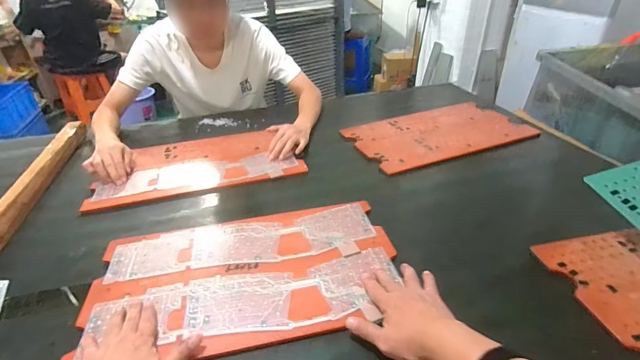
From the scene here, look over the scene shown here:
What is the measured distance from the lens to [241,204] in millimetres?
734

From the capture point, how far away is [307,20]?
2.178 metres

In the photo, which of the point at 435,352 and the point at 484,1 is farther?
the point at 484,1

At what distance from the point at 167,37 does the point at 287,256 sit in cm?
83.1

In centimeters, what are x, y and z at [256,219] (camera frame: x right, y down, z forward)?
(-11.9, 7.5, 66.3)

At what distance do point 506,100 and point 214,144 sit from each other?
145.3cm

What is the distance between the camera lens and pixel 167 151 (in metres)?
0.913

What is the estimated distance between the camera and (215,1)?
938 millimetres

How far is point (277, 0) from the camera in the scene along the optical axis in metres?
2.020

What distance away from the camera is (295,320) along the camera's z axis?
1.560 feet

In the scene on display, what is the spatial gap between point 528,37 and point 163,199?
64.53 inches

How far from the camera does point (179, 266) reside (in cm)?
56.5

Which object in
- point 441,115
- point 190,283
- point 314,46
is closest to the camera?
point 190,283

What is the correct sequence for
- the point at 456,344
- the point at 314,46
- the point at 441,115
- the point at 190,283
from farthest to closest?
the point at 314,46 → the point at 441,115 → the point at 190,283 → the point at 456,344

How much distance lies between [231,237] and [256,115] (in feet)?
1.911

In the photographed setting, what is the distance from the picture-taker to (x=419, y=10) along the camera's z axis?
221.7 cm

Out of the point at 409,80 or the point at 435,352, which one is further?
the point at 409,80

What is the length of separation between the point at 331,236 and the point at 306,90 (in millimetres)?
607

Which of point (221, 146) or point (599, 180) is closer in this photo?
point (599, 180)

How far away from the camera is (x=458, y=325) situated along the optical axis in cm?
38.9

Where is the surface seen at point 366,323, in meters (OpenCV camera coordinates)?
(0.059, 0.180, 0.444)

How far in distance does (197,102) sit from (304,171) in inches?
21.34

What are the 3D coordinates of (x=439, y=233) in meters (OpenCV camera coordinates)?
(0.231, 0.103, 0.681)
